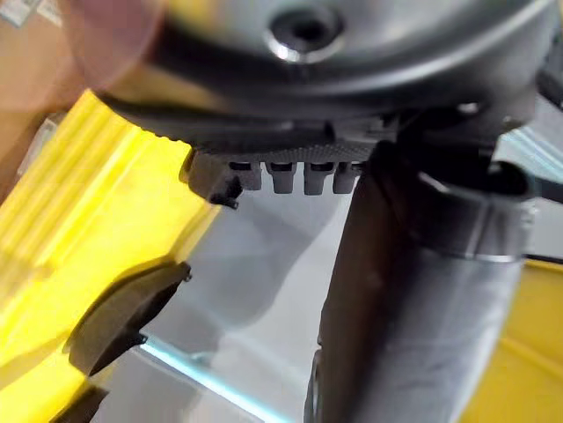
How far would I have to move to get from point <85, 217> to point <40, 222> in a straight line in cm?
2.5
Point <69, 223> is it farther from camera than point <110, 207>?
no
Give me the range from the camera to point <418, 396>. Answer in cm.
4.7
closest to cam between point <85, 217> and point <108, 19>?
point <108, 19>
If you stretched a string from point <418, 396> straight to point <108, 19>, how long would it be in cm?
8.3
How far is point <75, 225> from where the picture was taken in cm?
19.1
Point <40, 222> is how far from the camera in cm?
17.9
